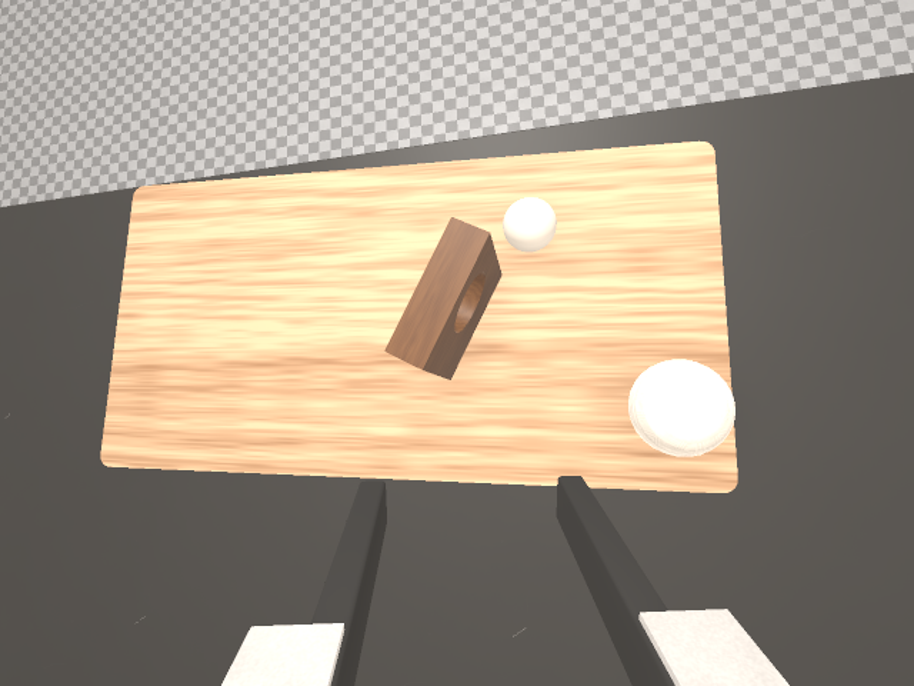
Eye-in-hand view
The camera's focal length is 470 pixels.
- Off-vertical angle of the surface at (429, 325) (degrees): 90
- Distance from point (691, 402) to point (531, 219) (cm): 17
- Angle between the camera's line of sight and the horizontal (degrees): 77
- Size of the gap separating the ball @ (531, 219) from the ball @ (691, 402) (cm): 12
